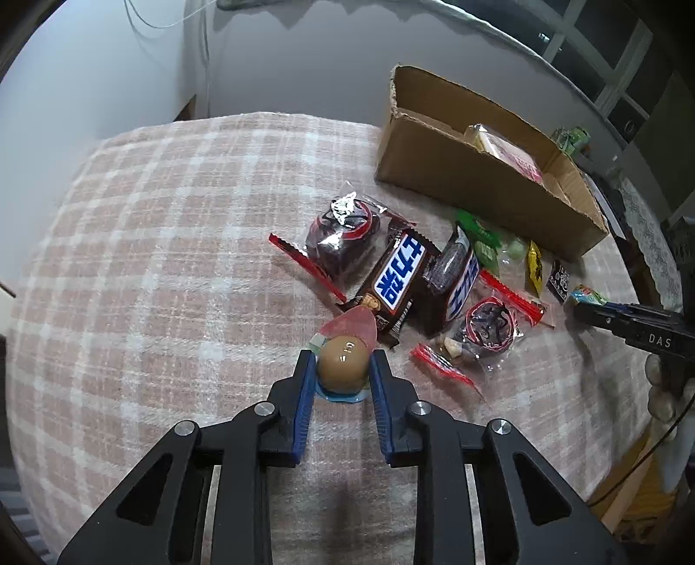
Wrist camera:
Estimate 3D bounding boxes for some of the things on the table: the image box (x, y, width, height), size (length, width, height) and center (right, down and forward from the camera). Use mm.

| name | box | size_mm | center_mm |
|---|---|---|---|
| clear plastic snack package | [268, 182, 146, 120] | [66, 50, 30] | [-2, -29, 154] |
| black candy wrapper | [338, 228, 102, 119] | [70, 33, 19] | [27, -1, 152] |

